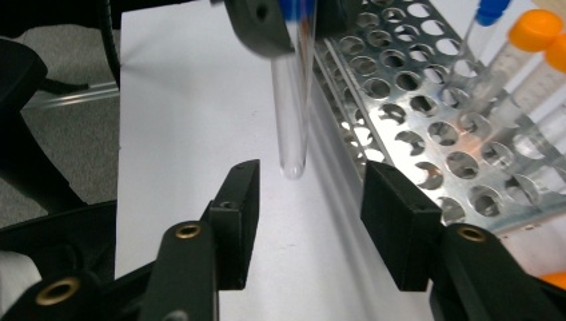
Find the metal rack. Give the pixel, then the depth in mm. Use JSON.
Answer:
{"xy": [429, 113], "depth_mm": 192}

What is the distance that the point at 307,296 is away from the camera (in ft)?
0.676

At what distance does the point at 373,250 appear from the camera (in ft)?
0.722

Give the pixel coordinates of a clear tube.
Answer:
[294,100]

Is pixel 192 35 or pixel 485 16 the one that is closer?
pixel 485 16

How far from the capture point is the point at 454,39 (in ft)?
0.733

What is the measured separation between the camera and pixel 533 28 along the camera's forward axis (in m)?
0.149

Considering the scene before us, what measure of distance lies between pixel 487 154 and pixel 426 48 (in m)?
0.094

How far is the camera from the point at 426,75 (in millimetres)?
208

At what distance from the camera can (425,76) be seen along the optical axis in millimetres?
204

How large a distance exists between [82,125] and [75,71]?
31.0cm

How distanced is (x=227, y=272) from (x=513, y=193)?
0.170 m

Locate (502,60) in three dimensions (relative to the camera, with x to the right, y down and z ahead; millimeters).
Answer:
(127, -58, 167)

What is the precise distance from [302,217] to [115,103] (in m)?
1.161

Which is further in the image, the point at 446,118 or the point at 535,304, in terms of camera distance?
the point at 446,118

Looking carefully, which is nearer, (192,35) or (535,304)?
(535,304)

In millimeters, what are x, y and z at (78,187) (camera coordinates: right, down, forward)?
(-688, 92, 968)

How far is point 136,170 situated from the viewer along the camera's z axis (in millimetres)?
258

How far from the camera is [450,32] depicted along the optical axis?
0.744ft
